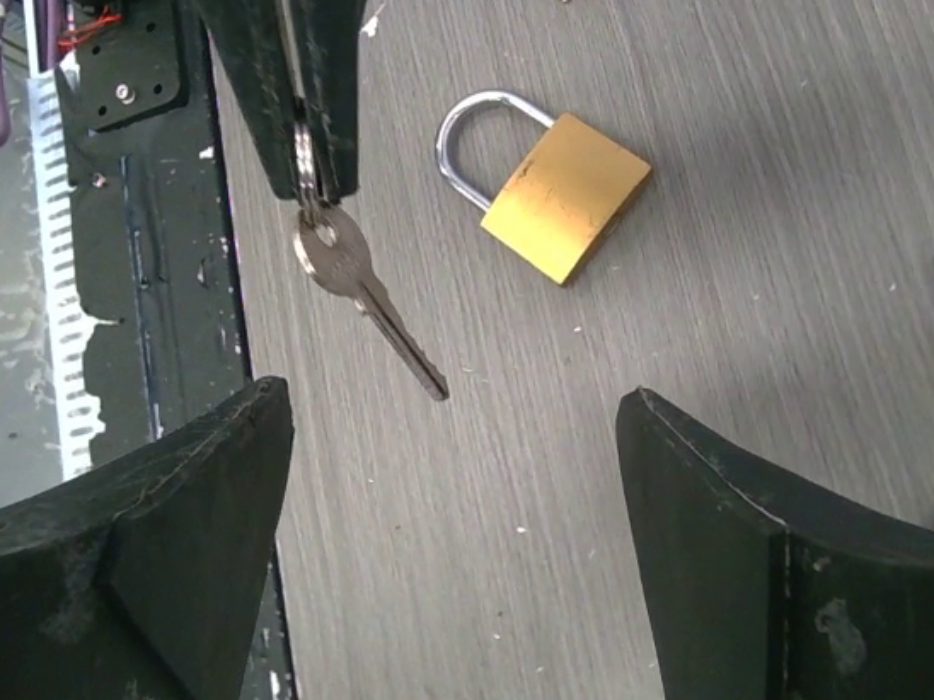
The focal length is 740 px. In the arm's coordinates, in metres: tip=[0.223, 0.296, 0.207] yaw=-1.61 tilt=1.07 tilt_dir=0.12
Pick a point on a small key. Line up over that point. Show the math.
Small key: at (329, 246)
Where the gripper would land: (582, 421)
Error right in the image ≈ -0.013 m
Error up in the image ≈ 0.026 m
Image right, in the arm's axes = (cos(yaw), sin(yaw)) = (cos(-1.61), sin(-1.61)) = (-0.039, -0.999)
Image up, in the arm's axes = (-sin(yaw), cos(yaw)) = (0.999, -0.039)
Move = error right · image right + error up · image up = -0.013 · (-0.039, -0.999) + 0.026 · (0.999, -0.039) = (0.026, 0.012) m
Target = tip + move = (0.223, 0.296) + (0.026, 0.012) = (0.249, 0.308) m
Distance to move = √(0.026² + 0.012²) = 0.029 m
Lined up to begin with (within 0.02 m)? 0.029 ≥ 0.02, so no
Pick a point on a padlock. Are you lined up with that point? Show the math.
Padlock: at (576, 183)
Where the gripper would land: (582, 421)
Error right in the image ≈ 0.003 m
Error up in the image ≈ 0.105 m
Image right, in the arm's axes = (cos(yaw), sin(yaw)) = (cos(-1.61), sin(-1.61)) = (-0.039, -0.999)
Image up, in the arm's axes = (-sin(yaw), cos(yaw)) = (0.999, -0.039)
Move = error right · image right + error up · image up = 0.003 · (-0.039, -0.999) + 0.105 · (0.999, -0.039) = (0.105, -0.007) m
Target = tip + move = (0.223, 0.296) + (0.105, -0.007) = (0.328, 0.289) m
Distance to move = √(0.105² + (-0.007)²) = 0.105 m
Lined up (within 0.02 m)? 0.105 ≥ 0.02, so no
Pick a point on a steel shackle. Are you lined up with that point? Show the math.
Steel shackle: at (491, 97)
Where the gripper would land: (582, 421)
Error right in the image ≈ -0.040 m
Error up in the image ≈ 0.157 m
Image right, in the arm's axes = (cos(yaw), sin(yaw)) = (cos(-1.61), sin(-1.61)) = (-0.039, -0.999)
Image up, in the arm's axes = (-sin(yaw), cos(yaw)) = (0.999, -0.039)
Move = error right · image right + error up · image up = -0.040 · (-0.039, -0.999) + 0.157 · (0.999, -0.039) = (0.158, 0.034) m
Target = tip + move = (0.223, 0.296) + (0.158, 0.034) = (0.381, 0.330) m
Distance to move = √(0.158² + 0.034²) = 0.162 m
Lined up (within 0.02 m)? 0.162 ≥ 0.02, so no
